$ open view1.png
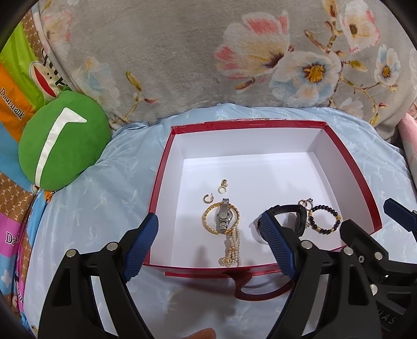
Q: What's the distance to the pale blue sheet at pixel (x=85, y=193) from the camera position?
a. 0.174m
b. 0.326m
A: b
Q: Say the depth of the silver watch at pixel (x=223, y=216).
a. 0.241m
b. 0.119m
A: a
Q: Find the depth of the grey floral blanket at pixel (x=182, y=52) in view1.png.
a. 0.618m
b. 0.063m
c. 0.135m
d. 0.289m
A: d
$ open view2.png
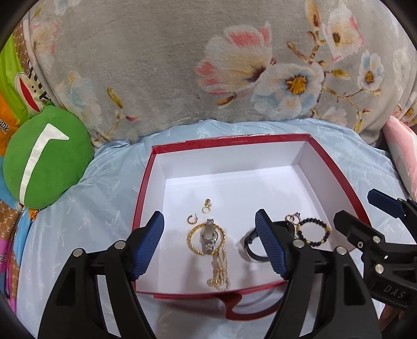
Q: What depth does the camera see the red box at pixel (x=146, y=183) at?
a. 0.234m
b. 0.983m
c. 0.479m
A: a
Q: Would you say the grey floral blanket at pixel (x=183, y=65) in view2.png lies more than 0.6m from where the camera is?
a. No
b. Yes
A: a
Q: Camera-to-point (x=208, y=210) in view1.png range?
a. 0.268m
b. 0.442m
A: a
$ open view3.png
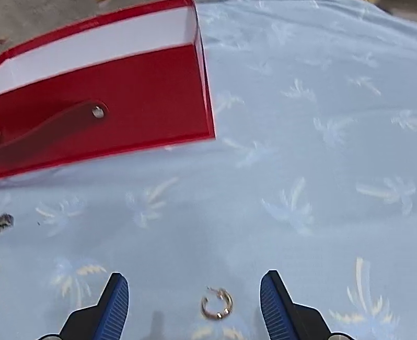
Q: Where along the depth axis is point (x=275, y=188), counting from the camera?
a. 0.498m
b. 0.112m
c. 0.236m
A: c
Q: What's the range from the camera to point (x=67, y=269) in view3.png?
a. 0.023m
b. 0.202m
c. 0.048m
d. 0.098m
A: b
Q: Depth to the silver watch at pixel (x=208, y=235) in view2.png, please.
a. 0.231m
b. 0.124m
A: a
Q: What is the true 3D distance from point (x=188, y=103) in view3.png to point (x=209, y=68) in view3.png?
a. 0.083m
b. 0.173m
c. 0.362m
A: b
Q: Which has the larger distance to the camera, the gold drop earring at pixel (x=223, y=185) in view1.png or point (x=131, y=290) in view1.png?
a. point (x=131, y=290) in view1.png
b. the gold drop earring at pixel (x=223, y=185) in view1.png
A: b
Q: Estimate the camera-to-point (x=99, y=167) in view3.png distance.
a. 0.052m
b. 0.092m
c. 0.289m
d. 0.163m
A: c
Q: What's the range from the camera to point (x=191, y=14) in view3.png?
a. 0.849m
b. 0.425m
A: b
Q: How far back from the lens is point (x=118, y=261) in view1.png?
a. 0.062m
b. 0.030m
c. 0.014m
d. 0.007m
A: a
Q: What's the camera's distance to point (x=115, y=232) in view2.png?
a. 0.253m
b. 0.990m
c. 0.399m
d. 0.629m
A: a
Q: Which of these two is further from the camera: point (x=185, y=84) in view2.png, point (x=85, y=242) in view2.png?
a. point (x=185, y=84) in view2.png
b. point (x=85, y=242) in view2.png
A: a
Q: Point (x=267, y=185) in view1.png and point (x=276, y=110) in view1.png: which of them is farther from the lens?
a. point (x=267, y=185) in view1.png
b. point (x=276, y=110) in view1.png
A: b
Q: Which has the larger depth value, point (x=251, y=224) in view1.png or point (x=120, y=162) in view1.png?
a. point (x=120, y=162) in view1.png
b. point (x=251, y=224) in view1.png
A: a
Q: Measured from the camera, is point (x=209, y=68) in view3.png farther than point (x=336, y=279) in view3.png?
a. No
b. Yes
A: b
